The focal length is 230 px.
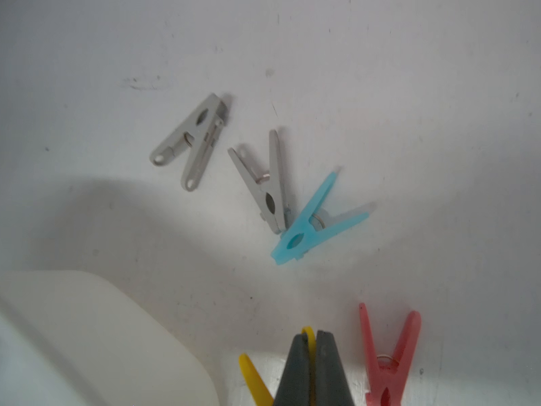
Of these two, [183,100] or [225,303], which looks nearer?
[225,303]

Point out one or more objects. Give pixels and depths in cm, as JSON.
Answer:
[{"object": "red clothespin", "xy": [387, 379], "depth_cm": 10.4}]

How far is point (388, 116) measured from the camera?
5.20 inches

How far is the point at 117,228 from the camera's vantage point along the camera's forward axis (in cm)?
15.4

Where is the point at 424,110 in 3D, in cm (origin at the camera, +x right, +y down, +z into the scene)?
(9.2, -5.1, 12.9)

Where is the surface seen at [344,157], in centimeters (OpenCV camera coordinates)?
(4.5, -2.5, 13.3)

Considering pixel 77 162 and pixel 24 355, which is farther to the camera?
pixel 77 162

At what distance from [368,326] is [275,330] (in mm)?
50

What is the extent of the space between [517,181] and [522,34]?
8.6 centimetres

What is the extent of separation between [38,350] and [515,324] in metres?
0.204

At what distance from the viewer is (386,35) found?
141mm

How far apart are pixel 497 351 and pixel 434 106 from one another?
0.419 ft

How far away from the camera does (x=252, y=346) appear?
0.409ft

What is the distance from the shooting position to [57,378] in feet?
0.256

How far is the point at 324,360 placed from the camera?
0.071 m

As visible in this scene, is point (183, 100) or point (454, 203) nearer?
point (454, 203)

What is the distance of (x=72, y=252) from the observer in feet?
0.513

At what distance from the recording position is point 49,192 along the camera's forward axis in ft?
0.547
